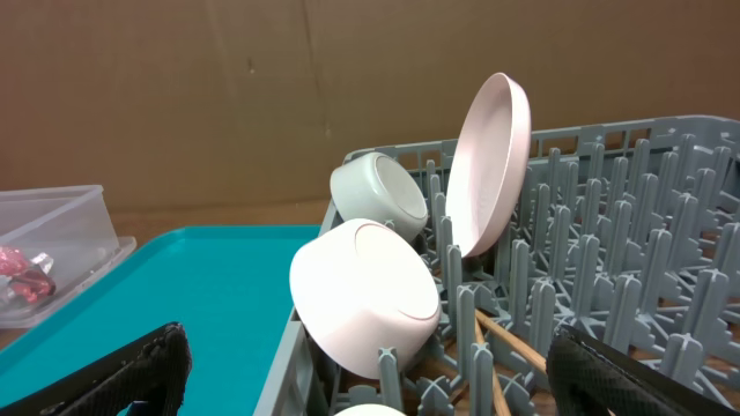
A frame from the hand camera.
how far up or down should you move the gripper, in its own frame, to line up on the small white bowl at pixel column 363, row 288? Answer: Down by 7.1 centimetres.
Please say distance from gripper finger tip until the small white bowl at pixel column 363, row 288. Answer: 13.7 centimetres.
